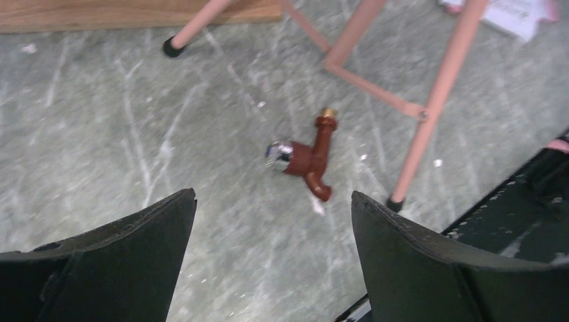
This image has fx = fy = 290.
What is the remaining forward travel for the fingers to reach the wooden board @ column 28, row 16 in centimetres?
23.4 cm

Is the gripper to the left of the wooden board in the image? (Y/N)
N

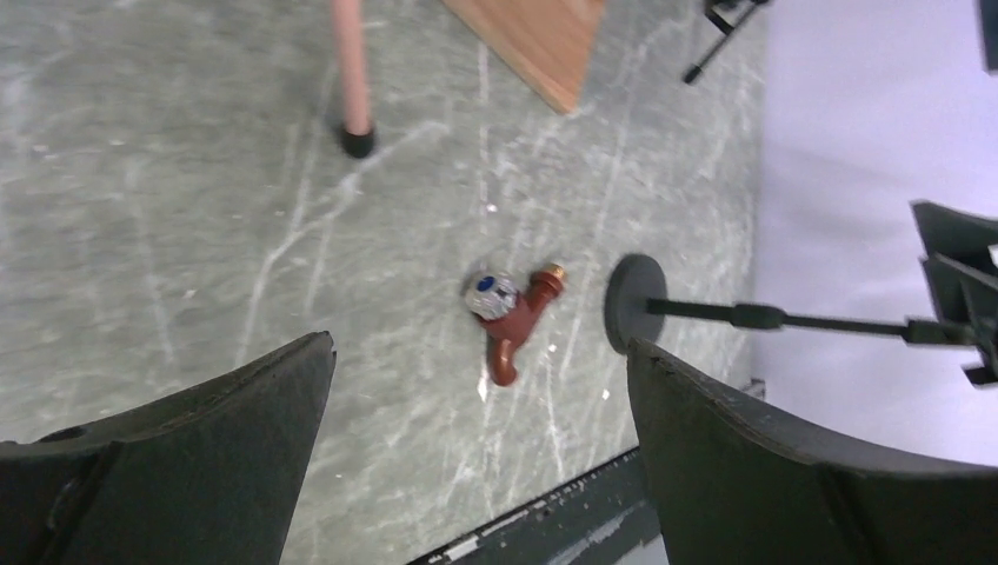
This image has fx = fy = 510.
What is the remaining forward travel for the fingers to reach the small brown tap in centimetres?
13.2 cm

Is the gripper to the left of the small brown tap in the image? (Y/N)
Y

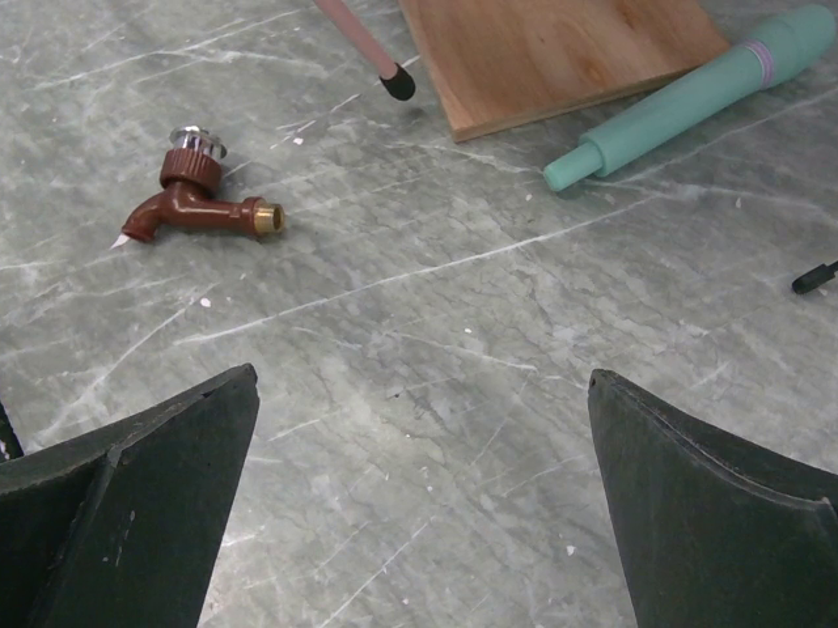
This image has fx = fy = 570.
What is the remaining forward travel for the fingers to reach the mint-green microphone in centimetres?
31.2 cm

Is the gripper to the left of the mint-green microphone in the image? (Y/N)
Y

